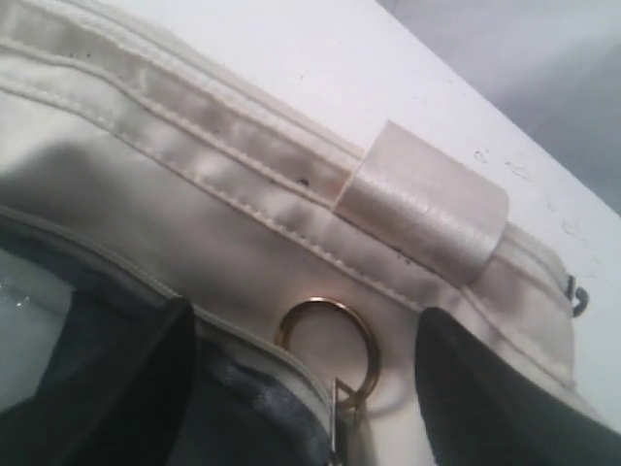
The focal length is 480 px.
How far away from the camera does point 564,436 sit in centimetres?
6.8

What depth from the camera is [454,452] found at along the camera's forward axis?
0.095m

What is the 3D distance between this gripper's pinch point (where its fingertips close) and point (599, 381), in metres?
0.235

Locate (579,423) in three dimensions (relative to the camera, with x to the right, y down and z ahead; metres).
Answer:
(0.041, 0.032, 0.073)

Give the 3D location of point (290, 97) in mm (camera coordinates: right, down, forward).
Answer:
(-12, -76, 317)

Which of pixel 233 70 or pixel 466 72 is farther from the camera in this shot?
pixel 466 72

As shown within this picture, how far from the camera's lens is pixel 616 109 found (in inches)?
14.17

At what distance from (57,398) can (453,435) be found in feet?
0.236

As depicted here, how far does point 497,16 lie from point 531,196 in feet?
0.549

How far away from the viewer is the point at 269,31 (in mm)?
335

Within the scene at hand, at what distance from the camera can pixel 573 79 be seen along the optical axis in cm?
37.3

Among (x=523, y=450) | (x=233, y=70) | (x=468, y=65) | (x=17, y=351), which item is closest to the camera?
(x=523, y=450)

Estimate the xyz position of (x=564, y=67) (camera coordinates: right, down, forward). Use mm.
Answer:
(197, -112, 373)

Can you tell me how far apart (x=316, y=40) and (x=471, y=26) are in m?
0.160

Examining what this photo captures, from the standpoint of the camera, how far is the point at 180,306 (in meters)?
0.109

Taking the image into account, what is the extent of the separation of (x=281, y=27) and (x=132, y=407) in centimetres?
30.6

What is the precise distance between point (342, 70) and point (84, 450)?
30.4 centimetres

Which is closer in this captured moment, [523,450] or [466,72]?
[523,450]

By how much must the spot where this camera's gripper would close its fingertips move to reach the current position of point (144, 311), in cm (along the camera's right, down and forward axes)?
(-4.6, -0.4, 1.5)

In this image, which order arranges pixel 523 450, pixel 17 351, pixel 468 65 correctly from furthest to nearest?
pixel 468 65, pixel 17 351, pixel 523 450

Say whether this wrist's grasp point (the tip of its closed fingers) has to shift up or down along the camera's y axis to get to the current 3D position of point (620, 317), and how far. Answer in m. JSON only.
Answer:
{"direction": "down", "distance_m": 0.032}

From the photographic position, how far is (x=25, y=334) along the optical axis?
0.149 m

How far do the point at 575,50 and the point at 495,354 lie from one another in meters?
0.347

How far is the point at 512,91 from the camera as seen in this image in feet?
1.378

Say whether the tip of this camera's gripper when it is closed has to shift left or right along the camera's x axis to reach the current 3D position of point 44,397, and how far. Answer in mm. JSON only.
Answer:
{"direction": "left", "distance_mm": 39}

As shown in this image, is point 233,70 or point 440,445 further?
point 233,70

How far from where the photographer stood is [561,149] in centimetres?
41.5
